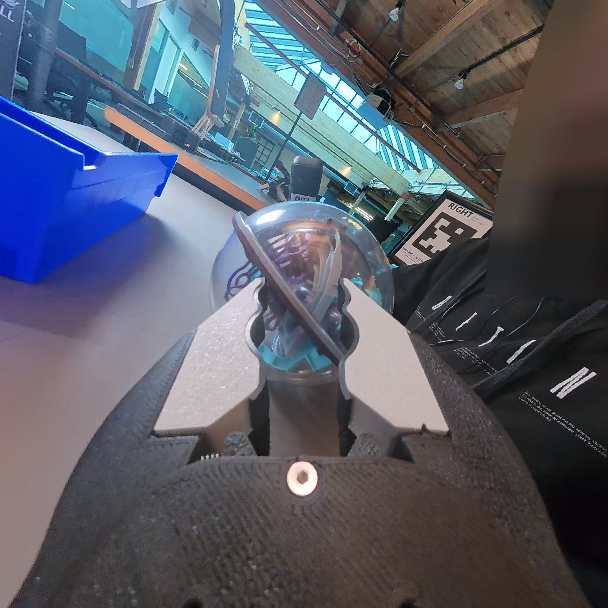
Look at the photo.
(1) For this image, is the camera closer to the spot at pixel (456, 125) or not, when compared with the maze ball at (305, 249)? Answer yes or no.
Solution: No
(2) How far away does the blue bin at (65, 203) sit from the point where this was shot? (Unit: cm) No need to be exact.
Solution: 16cm
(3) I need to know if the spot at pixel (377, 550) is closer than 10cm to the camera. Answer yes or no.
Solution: Yes
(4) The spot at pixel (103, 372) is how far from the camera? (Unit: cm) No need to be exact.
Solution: 16cm
